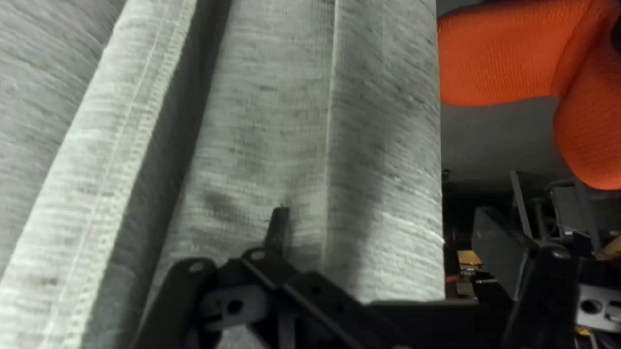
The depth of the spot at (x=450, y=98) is 1388 mm.
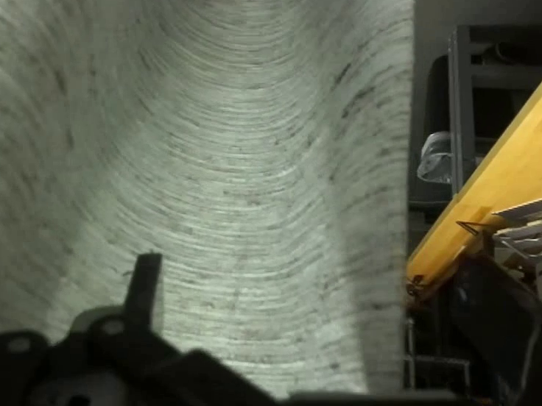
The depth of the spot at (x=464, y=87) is 2340 mm.
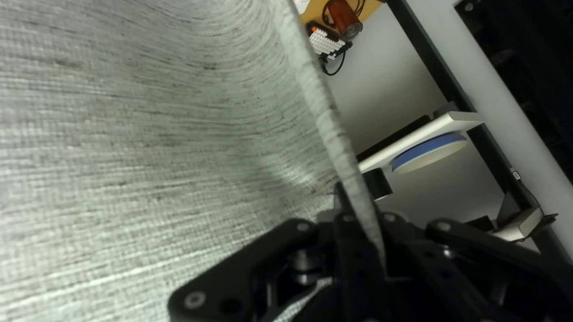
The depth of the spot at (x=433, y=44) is 1195 mm.
